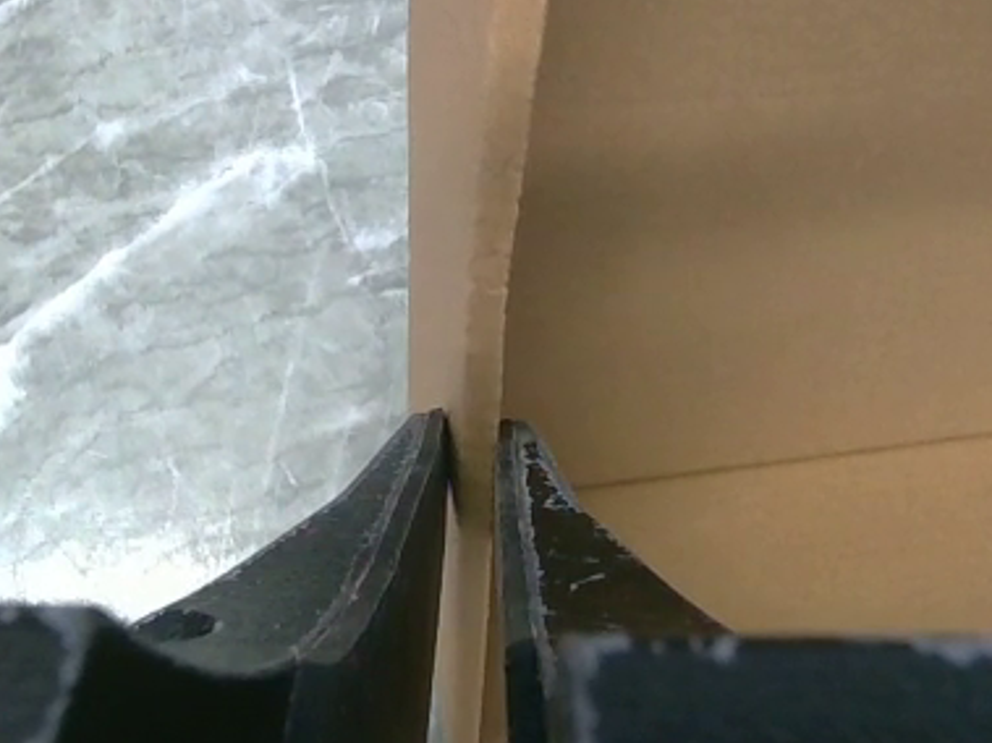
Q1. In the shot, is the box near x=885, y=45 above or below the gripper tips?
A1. In the shot, the box near x=885, y=45 is above the gripper tips.

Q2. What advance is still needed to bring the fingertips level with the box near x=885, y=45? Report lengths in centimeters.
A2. Roughly 8.3 cm ahead of the tips.

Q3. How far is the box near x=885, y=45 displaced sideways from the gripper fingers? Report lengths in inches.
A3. From here, 3.0 in to the right.

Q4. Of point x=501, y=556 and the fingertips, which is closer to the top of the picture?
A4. The fingertips are closer to the top edge than point x=501, y=556.

